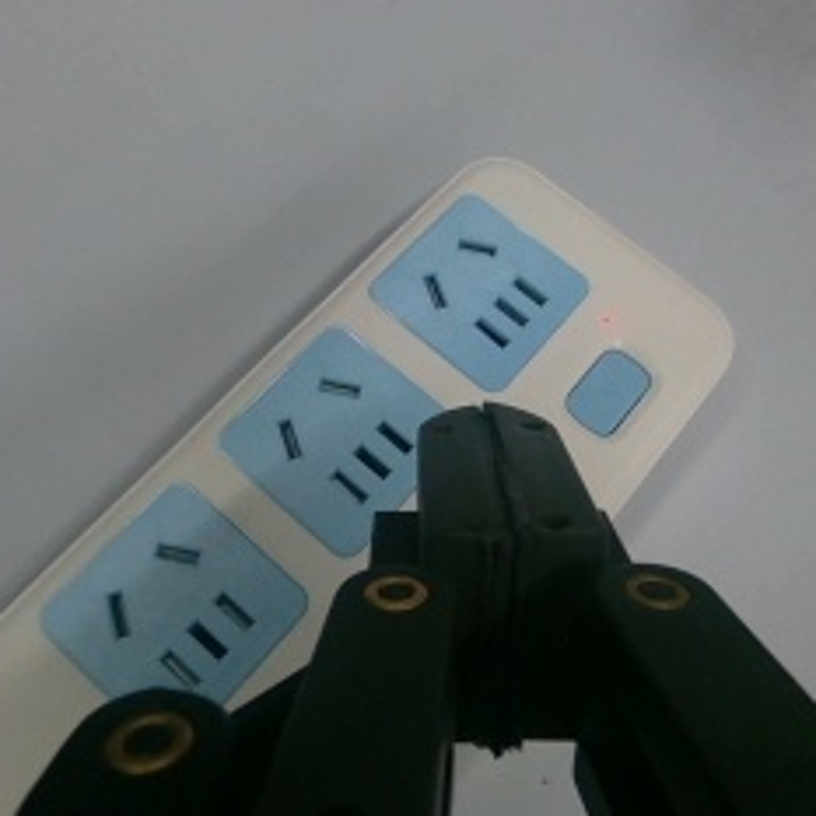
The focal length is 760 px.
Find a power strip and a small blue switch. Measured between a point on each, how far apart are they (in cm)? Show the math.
Power strip: pixel (369, 474), depth: about 13.9 cm
Small blue switch: pixel (611, 386), depth: about 14.9 cm
Offset in the image plane: about 5.0 cm
Depth offset = 14.9 - 13.9 = 1.0 cm
Distance = sqrt(offset in the image plane^2 + depth offset^2) = sqrt(5.0^2 + 1.0^2) = 5.1 cm
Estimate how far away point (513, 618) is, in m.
0.079
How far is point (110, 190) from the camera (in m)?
0.190
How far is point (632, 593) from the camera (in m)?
0.072
